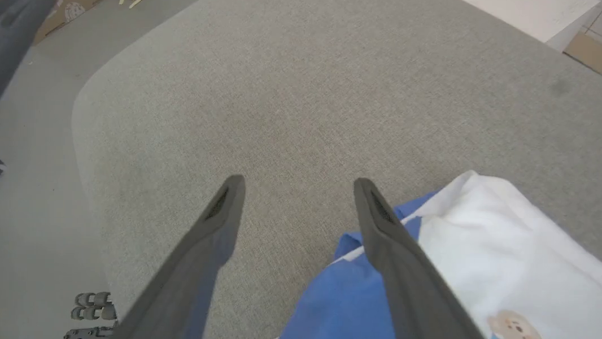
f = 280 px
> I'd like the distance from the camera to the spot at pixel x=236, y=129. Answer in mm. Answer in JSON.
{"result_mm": 272}
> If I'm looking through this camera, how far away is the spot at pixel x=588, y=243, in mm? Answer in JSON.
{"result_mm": 184}
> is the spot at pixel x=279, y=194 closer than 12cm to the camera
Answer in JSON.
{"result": false}
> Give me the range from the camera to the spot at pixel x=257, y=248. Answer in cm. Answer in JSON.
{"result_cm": 21.8}
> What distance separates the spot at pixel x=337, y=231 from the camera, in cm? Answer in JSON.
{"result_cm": 21.1}
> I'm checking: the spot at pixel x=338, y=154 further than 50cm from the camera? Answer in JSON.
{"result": false}
